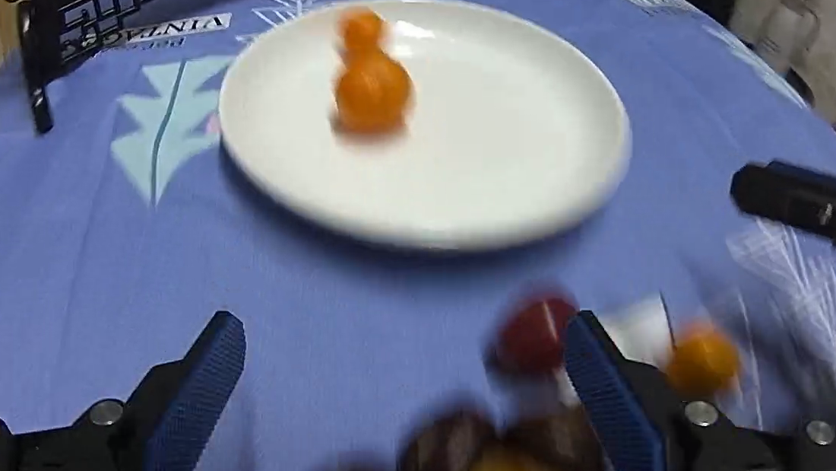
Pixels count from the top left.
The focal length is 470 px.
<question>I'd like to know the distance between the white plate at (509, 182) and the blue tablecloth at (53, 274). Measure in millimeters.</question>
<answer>271 mm</answer>
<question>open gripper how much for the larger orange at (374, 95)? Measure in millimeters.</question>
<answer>45 mm</answer>
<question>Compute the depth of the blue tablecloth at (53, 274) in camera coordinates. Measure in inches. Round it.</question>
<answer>8 in</answer>
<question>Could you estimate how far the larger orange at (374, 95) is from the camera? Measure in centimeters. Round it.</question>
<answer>27 cm</answer>
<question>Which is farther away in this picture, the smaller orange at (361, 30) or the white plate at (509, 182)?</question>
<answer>the smaller orange</answer>
